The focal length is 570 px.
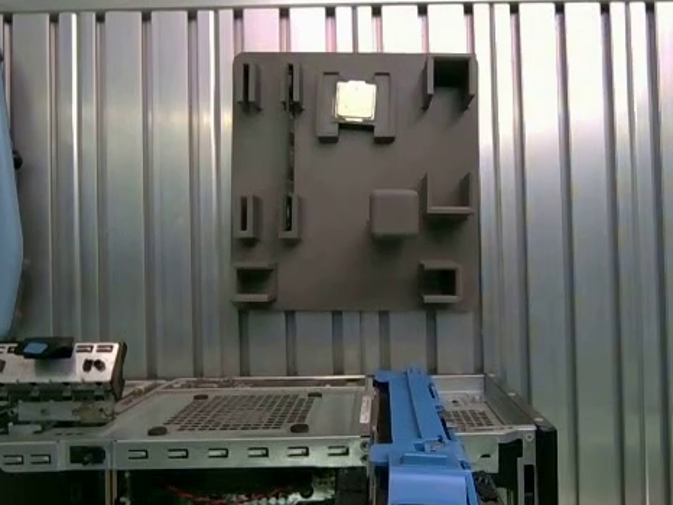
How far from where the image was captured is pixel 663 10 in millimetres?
472

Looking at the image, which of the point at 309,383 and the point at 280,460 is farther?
the point at 309,383

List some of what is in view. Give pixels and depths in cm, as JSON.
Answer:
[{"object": "blue rail", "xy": [423, 459], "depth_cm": 13.6}]

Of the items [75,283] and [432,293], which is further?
[75,283]

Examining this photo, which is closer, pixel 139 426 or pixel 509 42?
pixel 139 426

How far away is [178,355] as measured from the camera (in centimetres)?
49.3

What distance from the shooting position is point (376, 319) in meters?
0.48

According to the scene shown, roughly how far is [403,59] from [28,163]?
332 millimetres

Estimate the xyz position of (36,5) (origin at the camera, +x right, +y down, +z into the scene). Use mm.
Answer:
(-257, -213, 510)

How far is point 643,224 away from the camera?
0.47 m

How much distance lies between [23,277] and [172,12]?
0.26 meters

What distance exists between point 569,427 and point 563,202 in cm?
19.2

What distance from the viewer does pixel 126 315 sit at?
1.632 feet

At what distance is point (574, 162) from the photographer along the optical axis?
0.47 m

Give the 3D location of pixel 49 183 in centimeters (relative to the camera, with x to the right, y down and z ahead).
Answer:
(-24.3, -5.8, 50.5)

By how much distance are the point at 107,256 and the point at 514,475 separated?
0.37m

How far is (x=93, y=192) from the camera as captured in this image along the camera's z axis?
19.76 inches

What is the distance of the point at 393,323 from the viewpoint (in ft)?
1.58
